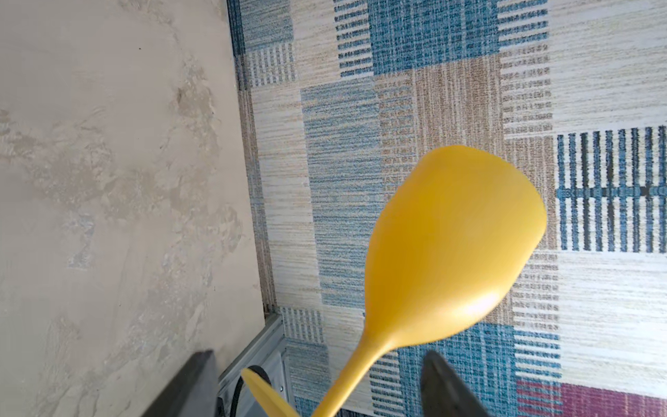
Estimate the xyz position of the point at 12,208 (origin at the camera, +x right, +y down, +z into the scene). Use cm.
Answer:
(-29.5, 0.0, 30.5)

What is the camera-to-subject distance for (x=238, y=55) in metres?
0.669

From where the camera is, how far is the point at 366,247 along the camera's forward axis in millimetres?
657

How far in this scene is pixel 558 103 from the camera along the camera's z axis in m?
0.497

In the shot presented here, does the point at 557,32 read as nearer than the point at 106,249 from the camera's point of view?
No

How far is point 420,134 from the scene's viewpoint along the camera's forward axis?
0.576 meters

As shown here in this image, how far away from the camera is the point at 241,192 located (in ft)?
2.063

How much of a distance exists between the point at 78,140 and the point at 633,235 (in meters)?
0.708

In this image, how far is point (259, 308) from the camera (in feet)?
2.245

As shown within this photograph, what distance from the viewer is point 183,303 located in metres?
0.503

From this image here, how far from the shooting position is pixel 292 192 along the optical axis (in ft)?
2.269

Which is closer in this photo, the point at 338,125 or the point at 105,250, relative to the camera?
the point at 105,250

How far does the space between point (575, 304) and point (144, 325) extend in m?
0.609

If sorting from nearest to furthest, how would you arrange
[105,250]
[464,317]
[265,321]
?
[464,317], [105,250], [265,321]

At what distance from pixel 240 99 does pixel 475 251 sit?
2.029 ft

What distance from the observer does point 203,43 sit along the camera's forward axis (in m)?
0.532

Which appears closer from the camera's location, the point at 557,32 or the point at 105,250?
the point at 105,250

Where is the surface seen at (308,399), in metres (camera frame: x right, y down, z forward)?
(-0.059, 0.381, 0.793)

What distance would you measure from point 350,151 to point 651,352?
512 mm

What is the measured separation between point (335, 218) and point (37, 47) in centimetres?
48.8

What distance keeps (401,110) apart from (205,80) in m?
0.327

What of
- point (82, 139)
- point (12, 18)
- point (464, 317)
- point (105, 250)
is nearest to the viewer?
point (464, 317)

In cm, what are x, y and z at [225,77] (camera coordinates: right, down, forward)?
(-19.2, -21.6, 58.1)
